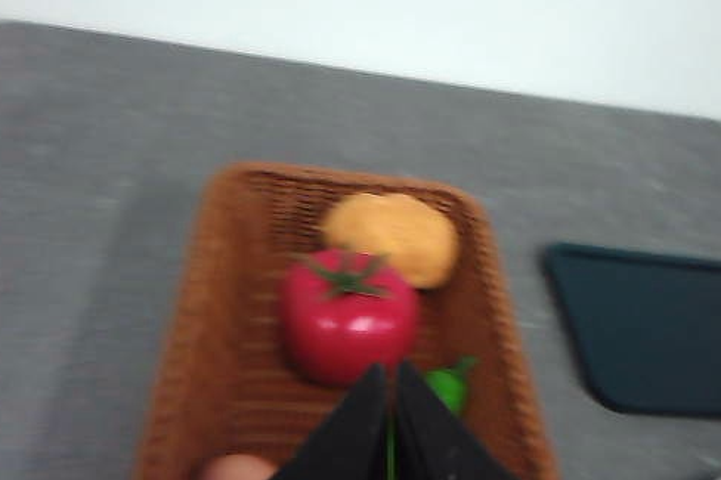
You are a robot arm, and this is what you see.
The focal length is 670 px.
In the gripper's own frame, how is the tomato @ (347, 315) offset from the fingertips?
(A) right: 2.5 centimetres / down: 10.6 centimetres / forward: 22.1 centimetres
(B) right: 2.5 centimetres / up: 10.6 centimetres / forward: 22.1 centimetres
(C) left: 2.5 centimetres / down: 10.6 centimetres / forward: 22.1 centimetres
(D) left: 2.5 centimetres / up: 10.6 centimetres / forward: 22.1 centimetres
(C) left: 2.5 centimetres / down: 10.6 centimetres / forward: 22.1 centimetres
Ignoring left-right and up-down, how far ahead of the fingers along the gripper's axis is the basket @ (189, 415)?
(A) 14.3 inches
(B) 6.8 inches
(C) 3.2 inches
(B) 6.8 inches
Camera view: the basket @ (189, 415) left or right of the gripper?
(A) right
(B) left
(B) left
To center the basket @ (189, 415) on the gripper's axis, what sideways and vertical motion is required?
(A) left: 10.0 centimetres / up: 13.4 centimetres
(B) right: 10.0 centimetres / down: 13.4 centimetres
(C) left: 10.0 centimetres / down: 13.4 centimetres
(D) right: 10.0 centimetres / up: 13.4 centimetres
(C) left: 10.0 centimetres / down: 13.4 centimetres
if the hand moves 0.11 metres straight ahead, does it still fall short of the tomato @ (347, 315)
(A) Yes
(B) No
(A) Yes
